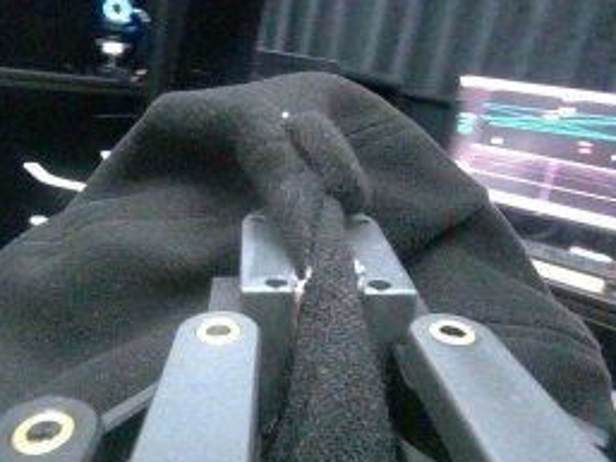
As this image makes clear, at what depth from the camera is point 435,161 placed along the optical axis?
172mm

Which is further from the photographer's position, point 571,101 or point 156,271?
point 571,101

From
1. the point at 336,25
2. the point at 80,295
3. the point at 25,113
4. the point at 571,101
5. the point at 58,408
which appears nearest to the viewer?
the point at 58,408

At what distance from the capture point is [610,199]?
1.448 meters

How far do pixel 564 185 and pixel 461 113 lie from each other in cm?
34.0

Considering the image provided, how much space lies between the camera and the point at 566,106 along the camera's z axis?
1.457m

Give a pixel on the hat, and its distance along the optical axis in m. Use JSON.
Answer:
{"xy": [142, 264], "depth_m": 0.120}

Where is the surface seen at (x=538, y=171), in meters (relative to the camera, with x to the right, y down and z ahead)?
(0.629, -0.166, 1.508)

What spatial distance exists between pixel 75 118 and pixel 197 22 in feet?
1.564

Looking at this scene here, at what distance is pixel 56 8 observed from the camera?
1.108 m

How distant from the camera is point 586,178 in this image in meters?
1.464

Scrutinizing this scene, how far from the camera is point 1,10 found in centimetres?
101.0

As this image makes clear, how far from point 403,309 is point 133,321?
0.063 m

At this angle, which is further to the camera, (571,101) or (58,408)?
(571,101)

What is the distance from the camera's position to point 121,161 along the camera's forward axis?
154mm

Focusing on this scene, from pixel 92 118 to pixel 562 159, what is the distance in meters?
1.247

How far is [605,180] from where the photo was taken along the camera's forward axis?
4.745ft

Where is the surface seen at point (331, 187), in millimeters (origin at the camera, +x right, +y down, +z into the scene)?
(5, -10, 117)
